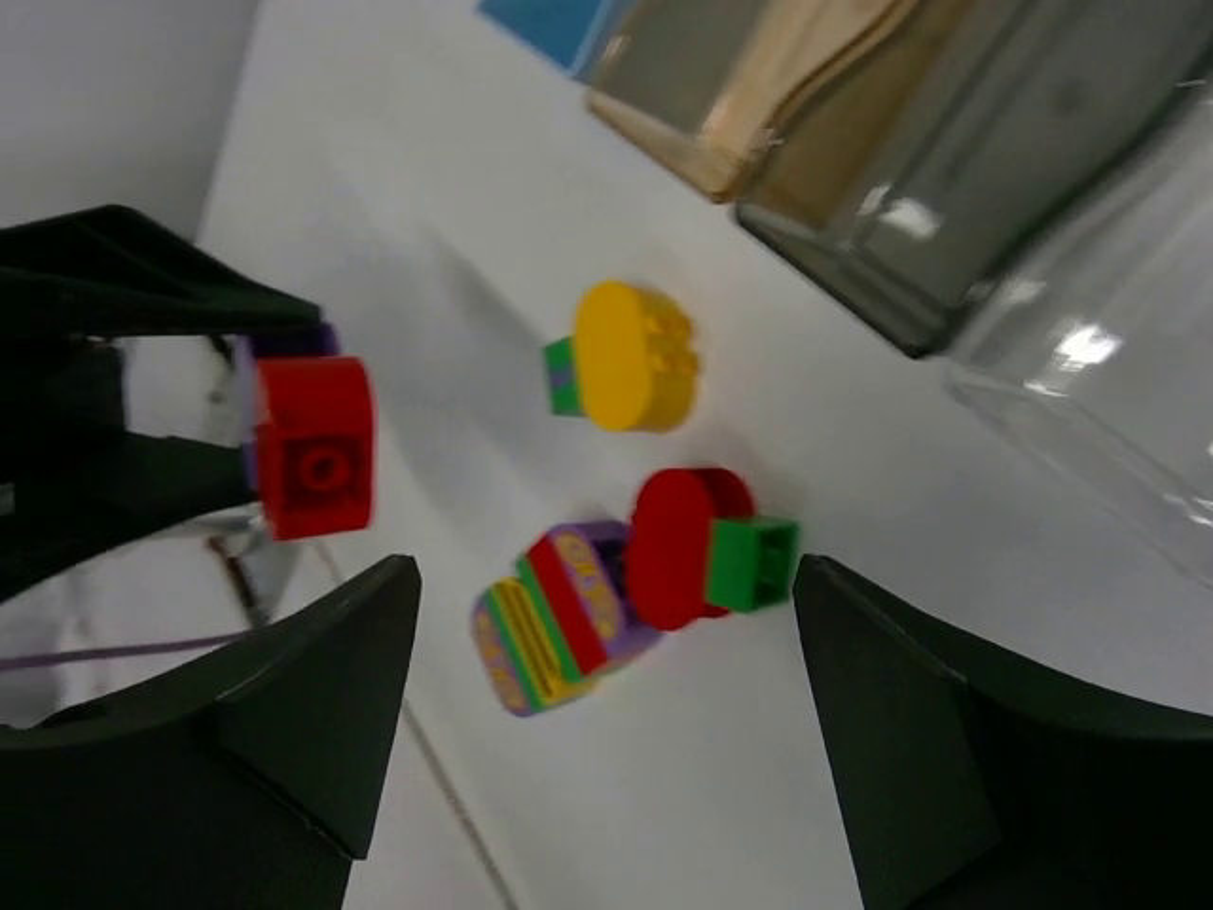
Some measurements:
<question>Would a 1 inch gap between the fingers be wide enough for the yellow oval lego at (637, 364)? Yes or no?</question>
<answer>No.</answer>
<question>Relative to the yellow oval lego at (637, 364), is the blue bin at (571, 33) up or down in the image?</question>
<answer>Up.</answer>
